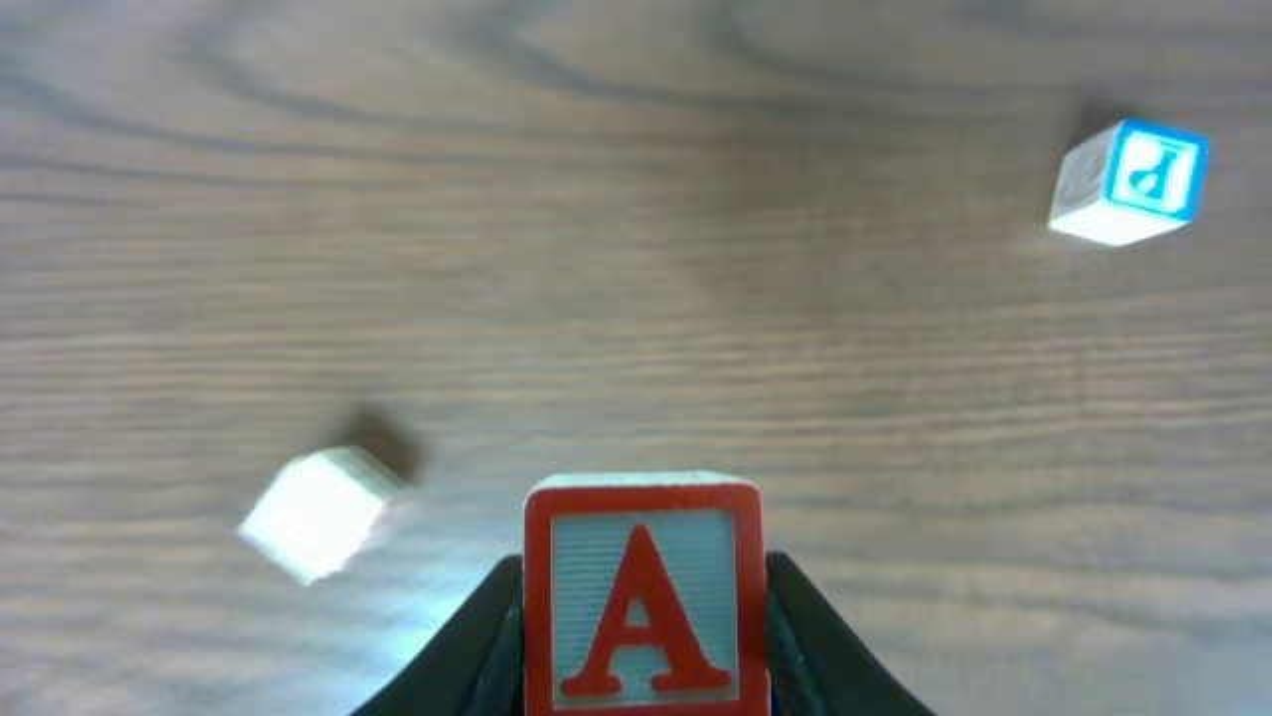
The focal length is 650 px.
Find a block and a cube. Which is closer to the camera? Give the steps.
Block: pixel (646, 589), depth ≈ 7.7 cm
Cube: pixel (307, 528), depth ≈ 21.2 cm
Compare the depths: 7.7 < 21.2
Closer: block
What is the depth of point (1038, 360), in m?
0.240
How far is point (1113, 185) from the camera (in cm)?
21.3
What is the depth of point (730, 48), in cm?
24.8
